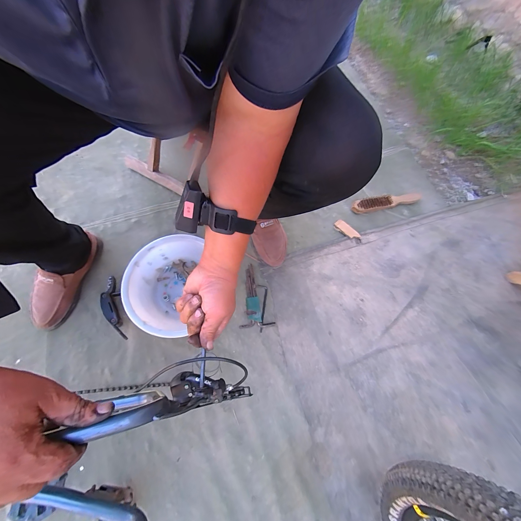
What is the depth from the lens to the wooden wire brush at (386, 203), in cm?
77.8
